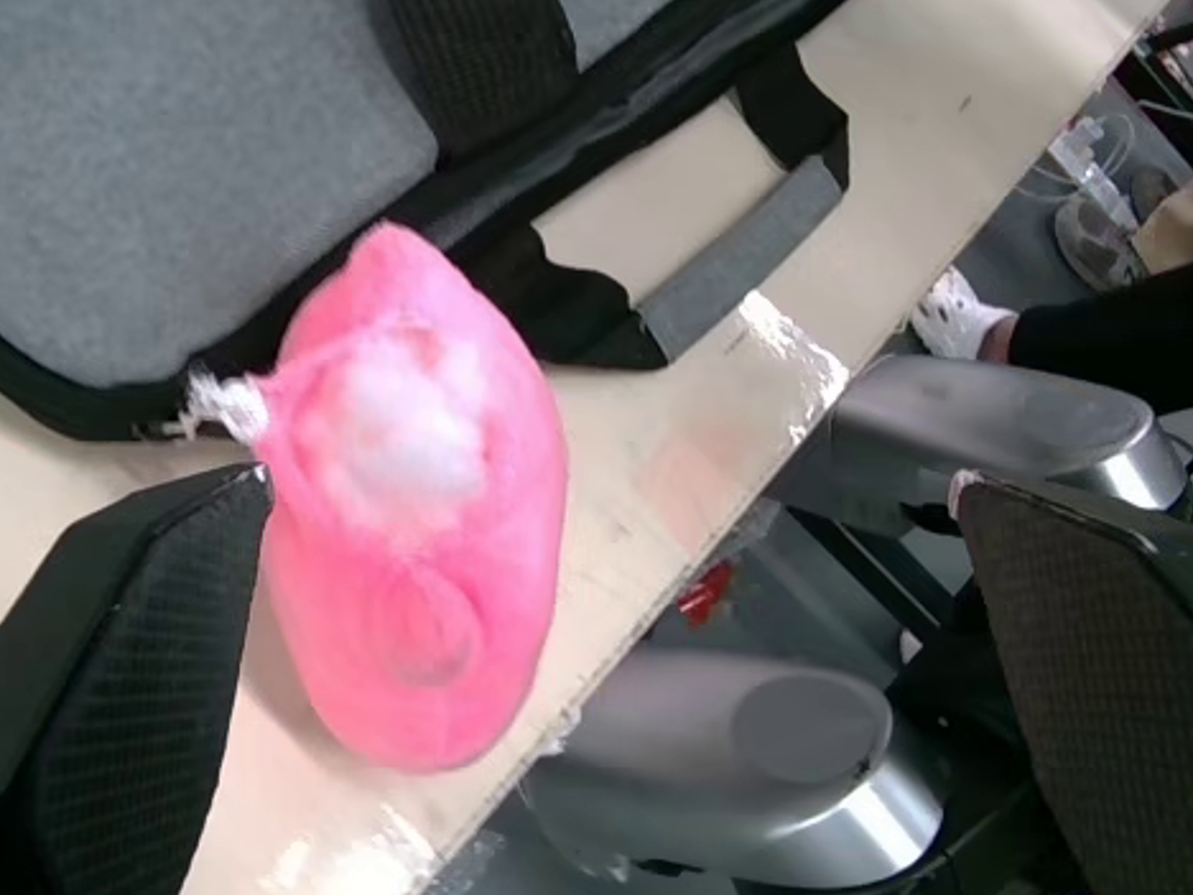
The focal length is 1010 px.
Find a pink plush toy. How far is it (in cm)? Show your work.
Position in the image: (404, 424)
Edge pixels: (323, 286), (505, 727)
Apparent span = sqrt((505 - 323)**2 + (727 - 286)**2) = 477 px
Real span ~ 8.4 cm
Distance from the camera = focal length * real span / apparent span = 1010 * 8.4 / 477 = 17.8 cm
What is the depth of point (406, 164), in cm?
22.8
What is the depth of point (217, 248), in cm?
20.7
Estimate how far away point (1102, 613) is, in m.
0.079
